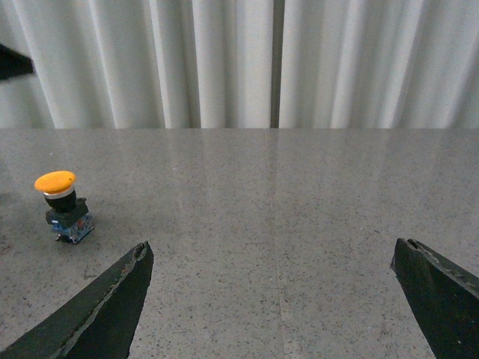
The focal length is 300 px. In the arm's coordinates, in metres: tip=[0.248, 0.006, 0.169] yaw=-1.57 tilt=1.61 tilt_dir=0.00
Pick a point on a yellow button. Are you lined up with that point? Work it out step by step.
Yellow button: at (54, 182)
Where the gripper would land, going straight down: below the picture
Error right in the picture ≈ -0.204 m
Error up in the picture ≈ 0.196 m
Picture right, in the arm's axes = (cos(yaw), sin(yaw)) = (cos(-1.57), sin(-1.57)) = (0.001, -1.000)
Picture up, in the arm's axes = (-sin(yaw), cos(yaw)) = (1.000, 0.001)
Move = error right × picture right + error up × picture up = -0.204 × (0.001, -1.000) + 0.196 × (1.000, 0.001) = (0.196, 0.204) m
Target = tip + move = (0.248, 0.006) + (0.196, 0.204) = (0.444, 0.210) m
Distance to move = √(0.196² + 0.204²) = 0.283 m
Lined up (within 0.02 m)? 0.283 ≥ 0.02, so no
